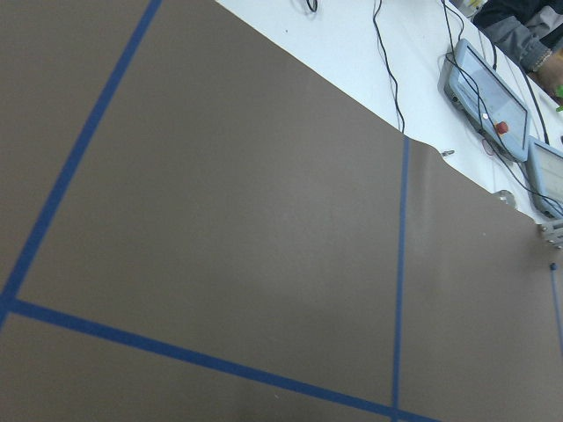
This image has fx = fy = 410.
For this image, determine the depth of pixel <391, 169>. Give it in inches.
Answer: About 23.6 inches
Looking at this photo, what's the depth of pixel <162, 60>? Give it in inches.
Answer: About 17.2 inches
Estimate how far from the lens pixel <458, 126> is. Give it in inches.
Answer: About 37.8 inches
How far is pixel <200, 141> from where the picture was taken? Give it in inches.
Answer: About 17.0 inches
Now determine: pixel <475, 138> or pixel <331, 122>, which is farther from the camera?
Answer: Pixel <475, 138>
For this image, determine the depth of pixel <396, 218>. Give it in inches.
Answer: About 22.5 inches
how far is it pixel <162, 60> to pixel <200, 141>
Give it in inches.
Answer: About 3.8 inches
